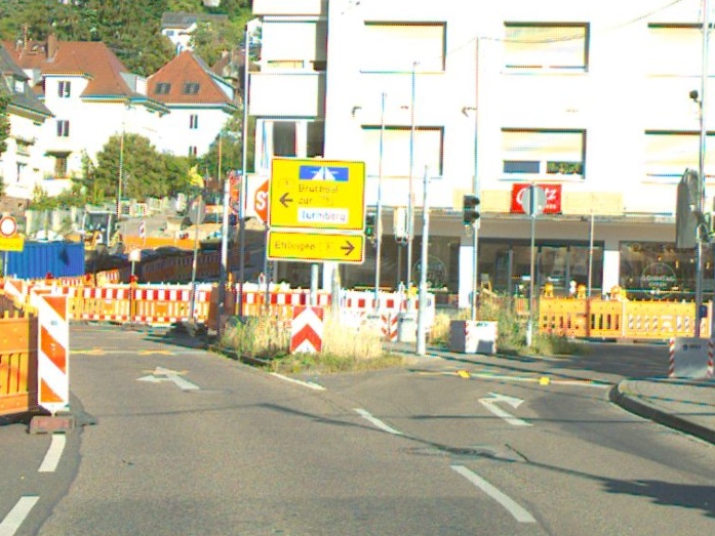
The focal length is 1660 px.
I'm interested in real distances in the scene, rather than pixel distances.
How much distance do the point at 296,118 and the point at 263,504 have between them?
40.3 m

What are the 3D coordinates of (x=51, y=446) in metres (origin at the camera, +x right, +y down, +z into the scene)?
(-2.71, 1.51, 14.74)

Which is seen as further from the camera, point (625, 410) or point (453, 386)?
point (453, 386)

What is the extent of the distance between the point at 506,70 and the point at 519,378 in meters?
24.8

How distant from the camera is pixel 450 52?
49.3 meters

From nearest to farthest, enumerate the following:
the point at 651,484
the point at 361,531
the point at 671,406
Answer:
the point at 361,531 → the point at 651,484 → the point at 671,406

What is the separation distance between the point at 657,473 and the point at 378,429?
4174mm

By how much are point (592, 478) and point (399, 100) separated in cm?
3724

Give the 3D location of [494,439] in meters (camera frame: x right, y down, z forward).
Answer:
(1.33, 1.58, 15.96)

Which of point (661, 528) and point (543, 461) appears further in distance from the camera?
point (543, 461)

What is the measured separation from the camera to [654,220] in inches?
1839

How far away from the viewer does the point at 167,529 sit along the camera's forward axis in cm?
1002

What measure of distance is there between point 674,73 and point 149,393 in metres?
30.4

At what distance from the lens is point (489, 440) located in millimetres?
15829

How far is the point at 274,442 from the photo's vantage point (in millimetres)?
15461

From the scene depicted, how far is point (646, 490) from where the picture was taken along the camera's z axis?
12.2m

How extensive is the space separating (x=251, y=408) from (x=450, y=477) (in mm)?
6685

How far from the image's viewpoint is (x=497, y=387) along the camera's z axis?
23.4 m

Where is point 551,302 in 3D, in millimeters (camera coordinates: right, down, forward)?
(4972, 840, 42403)

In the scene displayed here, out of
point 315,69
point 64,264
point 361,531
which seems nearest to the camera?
point 361,531

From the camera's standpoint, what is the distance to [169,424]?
17.2 meters

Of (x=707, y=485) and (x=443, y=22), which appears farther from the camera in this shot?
(x=443, y=22)

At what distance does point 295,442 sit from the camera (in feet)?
51.3
